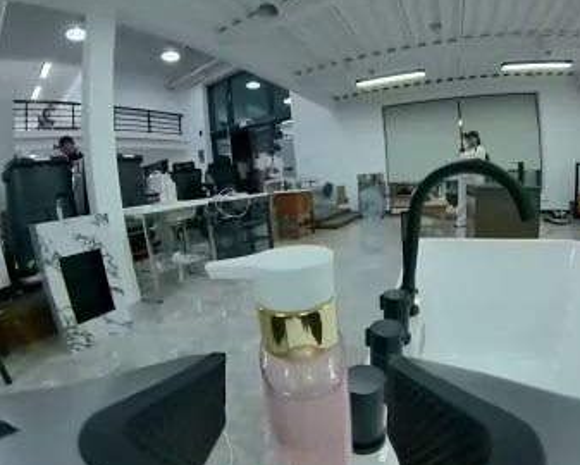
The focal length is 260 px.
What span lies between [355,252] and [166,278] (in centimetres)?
220.6

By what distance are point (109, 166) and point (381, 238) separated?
341.4cm

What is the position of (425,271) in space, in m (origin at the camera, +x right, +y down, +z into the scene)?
(0.531, 0.151, 0.941)

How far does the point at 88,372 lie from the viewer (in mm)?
1124

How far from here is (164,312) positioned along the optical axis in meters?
1.857

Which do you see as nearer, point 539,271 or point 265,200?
point 539,271

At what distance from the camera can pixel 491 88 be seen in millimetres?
3842

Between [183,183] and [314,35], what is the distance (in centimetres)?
281.6

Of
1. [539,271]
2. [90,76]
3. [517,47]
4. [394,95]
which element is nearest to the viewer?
[539,271]

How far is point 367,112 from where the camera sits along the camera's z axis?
4925 millimetres

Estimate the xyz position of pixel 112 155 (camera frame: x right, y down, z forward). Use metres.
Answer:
(-1.489, -0.645, 1.930)

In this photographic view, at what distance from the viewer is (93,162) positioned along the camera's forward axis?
180.5 centimetres

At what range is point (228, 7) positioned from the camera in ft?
7.913

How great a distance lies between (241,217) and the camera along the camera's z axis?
3.236m

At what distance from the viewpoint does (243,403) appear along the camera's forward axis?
94.5 cm

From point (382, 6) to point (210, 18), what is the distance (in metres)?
2.068

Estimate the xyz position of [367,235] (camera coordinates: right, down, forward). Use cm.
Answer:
(122.1, 3.9, 400.9)

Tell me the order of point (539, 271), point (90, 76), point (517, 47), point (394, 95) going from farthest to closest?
1. point (394, 95)
2. point (517, 47)
3. point (90, 76)
4. point (539, 271)

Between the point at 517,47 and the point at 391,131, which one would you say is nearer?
the point at 517,47

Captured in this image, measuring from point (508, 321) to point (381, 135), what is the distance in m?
4.786

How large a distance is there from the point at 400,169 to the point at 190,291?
446.0cm

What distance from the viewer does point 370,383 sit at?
8.00 inches
